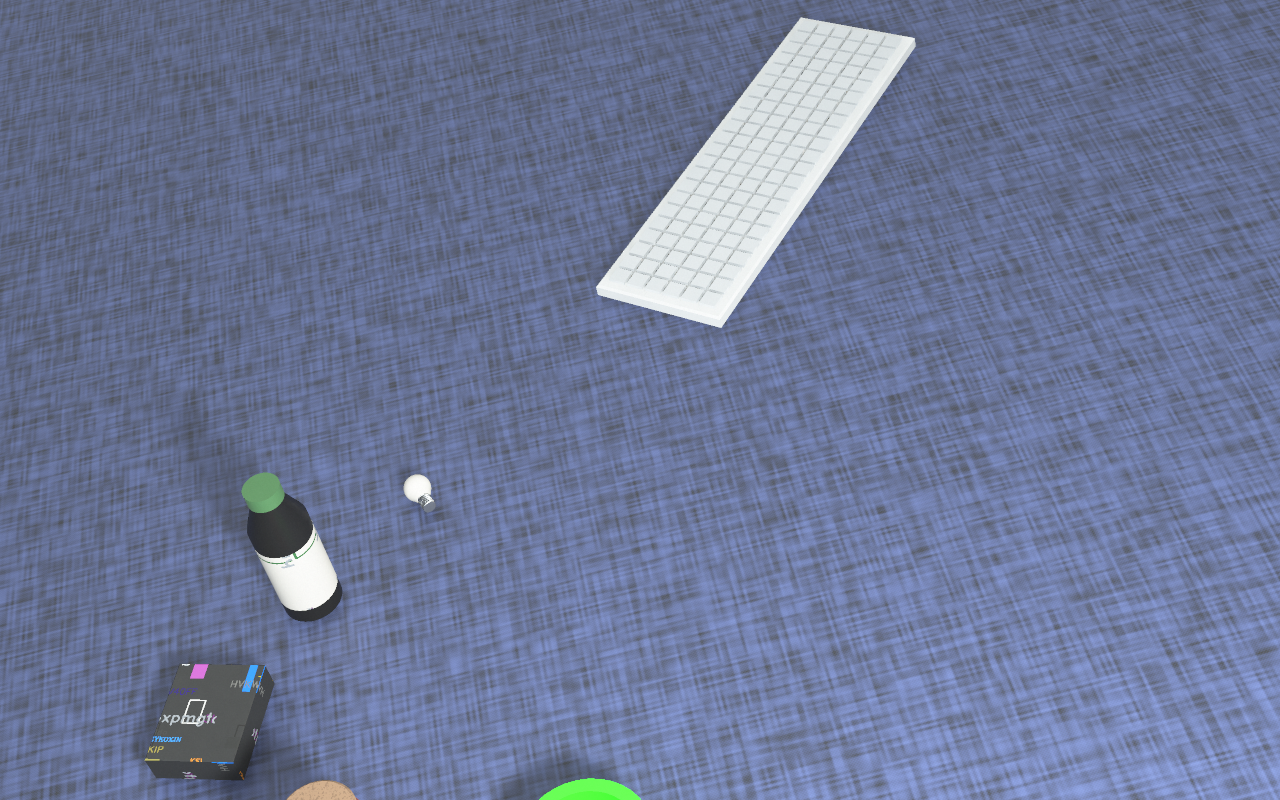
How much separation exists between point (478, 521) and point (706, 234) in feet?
1.209

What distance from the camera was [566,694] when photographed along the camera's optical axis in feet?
4.686

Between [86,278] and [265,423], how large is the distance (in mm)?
322

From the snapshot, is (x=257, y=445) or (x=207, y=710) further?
(x=257, y=445)

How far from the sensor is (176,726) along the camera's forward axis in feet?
4.711

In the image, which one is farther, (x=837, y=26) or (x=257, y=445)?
(x=837, y=26)

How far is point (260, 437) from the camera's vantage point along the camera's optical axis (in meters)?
1.678

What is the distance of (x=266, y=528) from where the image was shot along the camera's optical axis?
1.446 m

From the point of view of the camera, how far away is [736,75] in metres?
1.930

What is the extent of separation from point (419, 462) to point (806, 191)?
0.453 metres

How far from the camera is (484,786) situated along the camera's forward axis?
1383 mm

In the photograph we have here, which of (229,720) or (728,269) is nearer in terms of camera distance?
(229,720)

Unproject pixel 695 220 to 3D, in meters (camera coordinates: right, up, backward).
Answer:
(0.052, 0.169, -1.758)

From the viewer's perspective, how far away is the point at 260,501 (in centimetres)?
142.8

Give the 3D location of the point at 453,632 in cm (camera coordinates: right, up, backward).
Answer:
(-14.9, -18.5, -148.8)

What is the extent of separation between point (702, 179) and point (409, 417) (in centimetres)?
37.6

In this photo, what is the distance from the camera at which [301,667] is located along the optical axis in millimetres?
1489
